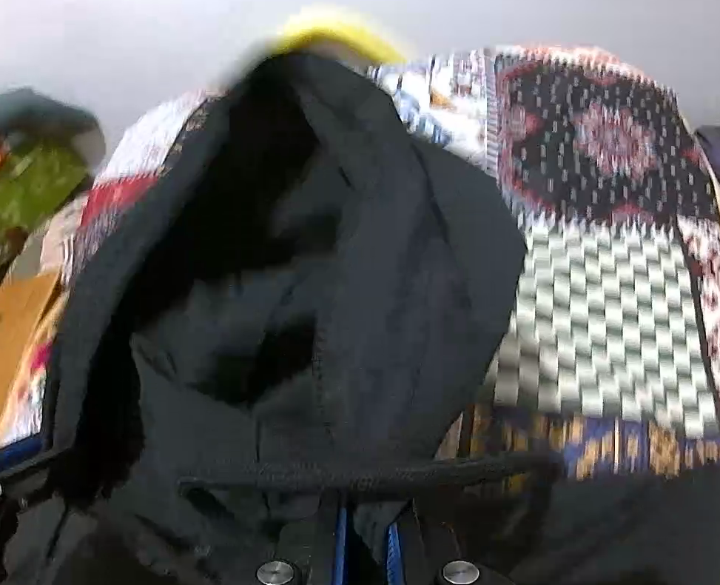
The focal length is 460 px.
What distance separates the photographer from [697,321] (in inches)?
11.75

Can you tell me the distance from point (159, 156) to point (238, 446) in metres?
0.473

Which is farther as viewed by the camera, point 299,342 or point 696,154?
point 696,154

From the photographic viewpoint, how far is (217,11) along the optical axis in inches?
41.27

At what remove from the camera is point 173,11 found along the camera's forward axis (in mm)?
1039

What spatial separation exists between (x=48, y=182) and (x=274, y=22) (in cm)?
88.7

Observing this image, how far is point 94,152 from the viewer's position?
140.8 centimetres

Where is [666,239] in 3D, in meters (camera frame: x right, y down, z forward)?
(0.279, -0.061, 0.350)

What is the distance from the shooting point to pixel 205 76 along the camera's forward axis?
1.209 metres

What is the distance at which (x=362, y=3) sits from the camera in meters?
1.021

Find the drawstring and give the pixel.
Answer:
[360,476]

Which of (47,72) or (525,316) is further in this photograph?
(47,72)

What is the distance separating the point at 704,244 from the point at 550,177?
166 millimetres

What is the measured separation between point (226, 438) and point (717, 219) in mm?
486

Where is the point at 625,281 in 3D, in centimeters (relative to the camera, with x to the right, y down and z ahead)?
(21.7, -1.7, 32.9)

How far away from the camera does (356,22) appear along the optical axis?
1.066 m

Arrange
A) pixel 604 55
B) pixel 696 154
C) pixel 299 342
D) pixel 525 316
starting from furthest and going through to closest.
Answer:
pixel 604 55, pixel 696 154, pixel 525 316, pixel 299 342

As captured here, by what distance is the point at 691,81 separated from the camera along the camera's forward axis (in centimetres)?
97.3
